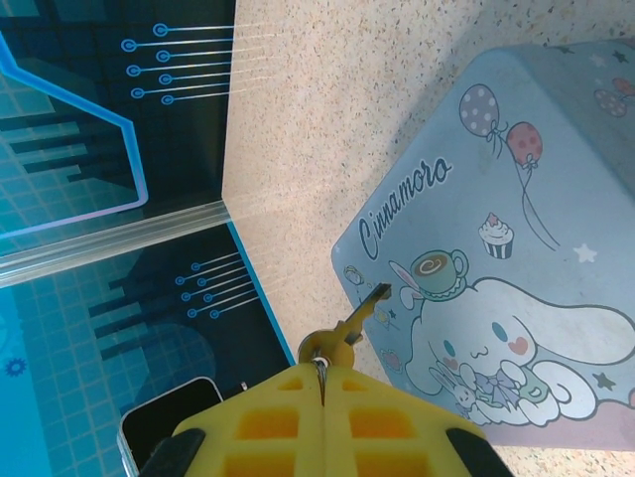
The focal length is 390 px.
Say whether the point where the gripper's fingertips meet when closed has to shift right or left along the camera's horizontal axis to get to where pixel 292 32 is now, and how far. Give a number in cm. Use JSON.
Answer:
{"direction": "left", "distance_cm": 2.7}

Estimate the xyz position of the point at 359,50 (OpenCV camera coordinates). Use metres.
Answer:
(0.030, -0.144, 0.289)

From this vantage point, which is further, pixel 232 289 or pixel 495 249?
pixel 232 289

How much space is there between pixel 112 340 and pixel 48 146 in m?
0.353

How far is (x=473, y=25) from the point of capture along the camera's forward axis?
203mm

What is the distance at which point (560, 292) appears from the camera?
12.3 cm

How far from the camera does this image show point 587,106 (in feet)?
0.366

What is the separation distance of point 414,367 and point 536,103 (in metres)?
0.147

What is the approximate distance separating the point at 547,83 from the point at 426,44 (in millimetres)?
145

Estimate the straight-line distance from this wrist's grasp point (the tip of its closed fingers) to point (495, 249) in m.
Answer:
0.084

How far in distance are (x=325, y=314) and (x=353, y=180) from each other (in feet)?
0.696

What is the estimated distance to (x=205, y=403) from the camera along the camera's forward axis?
0.574ft

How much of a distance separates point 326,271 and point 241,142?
0.870 feet

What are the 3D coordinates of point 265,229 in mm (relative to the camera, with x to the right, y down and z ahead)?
(-85, -21, 617)

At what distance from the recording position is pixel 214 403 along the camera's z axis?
6.98 inches

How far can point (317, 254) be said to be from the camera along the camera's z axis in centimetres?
46.9

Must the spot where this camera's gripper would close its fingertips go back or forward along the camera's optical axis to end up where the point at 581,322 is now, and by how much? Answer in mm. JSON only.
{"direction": "forward", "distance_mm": 26}

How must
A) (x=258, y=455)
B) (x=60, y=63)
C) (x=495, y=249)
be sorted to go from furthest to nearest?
(x=60, y=63)
(x=495, y=249)
(x=258, y=455)

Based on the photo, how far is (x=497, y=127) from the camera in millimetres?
124

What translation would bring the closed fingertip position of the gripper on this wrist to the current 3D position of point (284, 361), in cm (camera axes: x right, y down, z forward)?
(-7.0, 20.0, 67.6)

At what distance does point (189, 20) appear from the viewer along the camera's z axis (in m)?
0.481

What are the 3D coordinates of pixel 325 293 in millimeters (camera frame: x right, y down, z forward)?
(9, 63, 479)

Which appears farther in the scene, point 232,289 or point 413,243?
point 232,289

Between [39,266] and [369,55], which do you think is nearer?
[369,55]

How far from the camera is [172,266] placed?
0.798 meters

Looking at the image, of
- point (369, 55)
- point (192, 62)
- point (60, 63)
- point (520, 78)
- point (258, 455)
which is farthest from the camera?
point (192, 62)

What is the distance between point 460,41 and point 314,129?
19.3 cm
